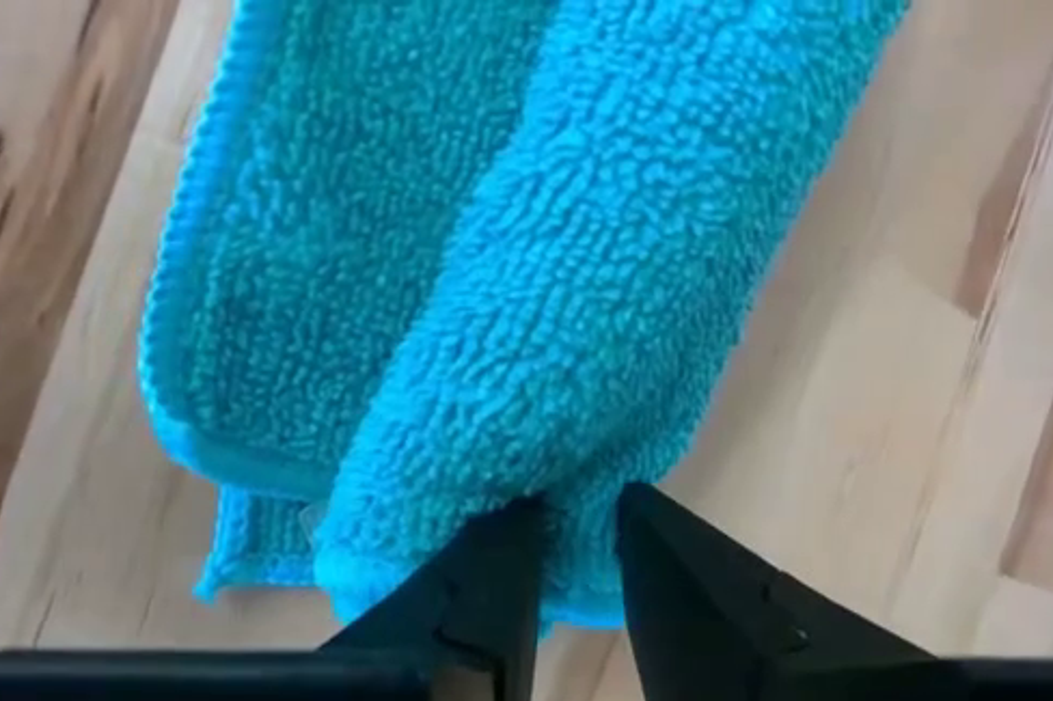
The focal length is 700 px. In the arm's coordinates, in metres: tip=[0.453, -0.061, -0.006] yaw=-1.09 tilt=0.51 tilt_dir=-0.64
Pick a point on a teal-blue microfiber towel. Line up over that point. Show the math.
Teal-blue microfiber towel: at (499, 180)
Where the gripper would land: (589, 515)
Offset right in the image ≈ -0.011 m
Offset up in the image ≈ 0.052 m
Image right, in the arm's axes = (cos(yaw), sin(yaw)) = (cos(-1.09), sin(-1.09)) = (0.462, -0.887)
Image up, in the arm's axes = (-sin(yaw), cos(yaw)) = (0.887, 0.462)
Move = offset right · image right + offset up · image up = -0.011 · (0.462, -0.887) + 0.052 · (0.887, 0.462) = (0.041, 0.034) m
New position = tip + move = (0.453, -0.061) + (0.041, 0.034) = (0.494, -0.027) m
Length of the move = √(0.041² + 0.034²) = 0.053 m
Already lined up (within 0.02 m)? 0.053 ≥ 0.02, so no
